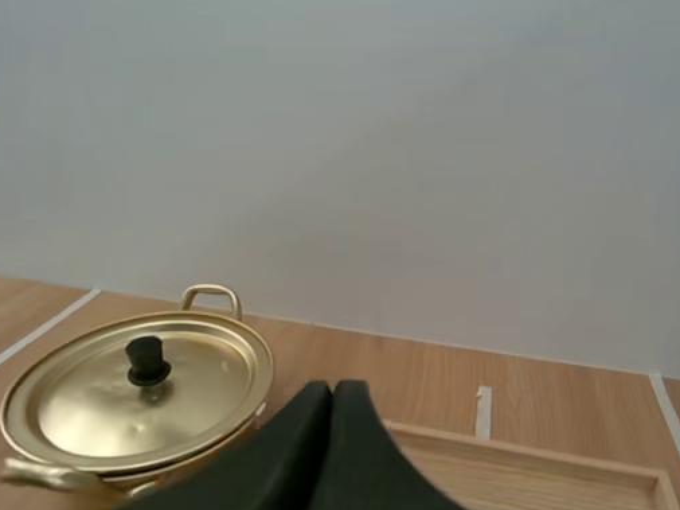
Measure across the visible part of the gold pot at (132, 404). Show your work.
Actual size ≈ 17.6 cm
Edges: (4, 468), (262, 339)
Size in pixels = √((262 − 4)² + (468 − 339)²) = 288 px
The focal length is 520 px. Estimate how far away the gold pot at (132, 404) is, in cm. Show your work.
Depth = focal length × actual size ÷ size in pixels = 520 × 17.6 ÷ 288 = 31.8 cm
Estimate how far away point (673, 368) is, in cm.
50.9
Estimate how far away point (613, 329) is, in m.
0.50
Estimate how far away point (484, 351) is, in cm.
53.7
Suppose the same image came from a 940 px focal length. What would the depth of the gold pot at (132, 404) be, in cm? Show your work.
Depth = focal length × actual size ÷ size in pixels = 940 × 17.6 ÷ 288 = 57.4 cm
